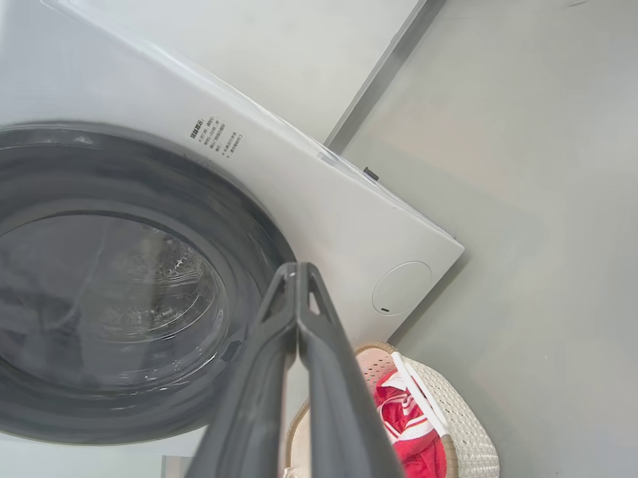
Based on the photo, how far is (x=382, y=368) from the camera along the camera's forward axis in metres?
0.481

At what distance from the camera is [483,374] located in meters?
0.475

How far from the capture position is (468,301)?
0.547 meters

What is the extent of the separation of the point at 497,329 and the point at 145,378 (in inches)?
21.72

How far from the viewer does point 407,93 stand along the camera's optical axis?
3.161 ft

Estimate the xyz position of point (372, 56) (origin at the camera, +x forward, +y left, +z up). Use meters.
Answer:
(0.944, -0.147, 0.505)

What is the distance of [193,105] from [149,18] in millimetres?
617

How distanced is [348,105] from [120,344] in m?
0.844

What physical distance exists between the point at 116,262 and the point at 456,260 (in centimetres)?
54.5

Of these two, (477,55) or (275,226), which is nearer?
(275,226)

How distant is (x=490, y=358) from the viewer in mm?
478

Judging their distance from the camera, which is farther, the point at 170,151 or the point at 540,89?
the point at 540,89

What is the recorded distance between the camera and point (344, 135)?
1.076m

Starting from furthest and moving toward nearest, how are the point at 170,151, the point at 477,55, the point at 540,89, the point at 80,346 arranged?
the point at 477,55 → the point at 540,89 → the point at 80,346 → the point at 170,151

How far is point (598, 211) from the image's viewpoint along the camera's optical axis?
451 millimetres

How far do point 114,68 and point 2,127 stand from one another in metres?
0.113

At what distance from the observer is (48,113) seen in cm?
29.8

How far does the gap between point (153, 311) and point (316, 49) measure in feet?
2.545

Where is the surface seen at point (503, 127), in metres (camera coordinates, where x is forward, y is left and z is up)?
(0.645, -0.352, 0.214)

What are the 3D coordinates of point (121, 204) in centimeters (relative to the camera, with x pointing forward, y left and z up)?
(35.0, 21.3, 3.7)

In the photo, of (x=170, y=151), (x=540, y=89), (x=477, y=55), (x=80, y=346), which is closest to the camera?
(x=170, y=151)

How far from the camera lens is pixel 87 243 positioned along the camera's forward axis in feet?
1.252

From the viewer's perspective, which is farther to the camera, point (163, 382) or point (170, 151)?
point (163, 382)
